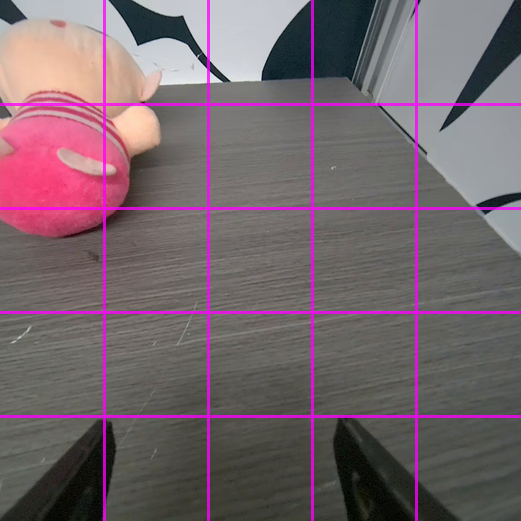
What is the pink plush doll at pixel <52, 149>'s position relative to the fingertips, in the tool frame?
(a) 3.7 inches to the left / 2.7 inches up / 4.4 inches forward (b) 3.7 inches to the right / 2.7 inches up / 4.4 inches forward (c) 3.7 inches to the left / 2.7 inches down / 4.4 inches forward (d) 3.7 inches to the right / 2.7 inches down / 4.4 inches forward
a
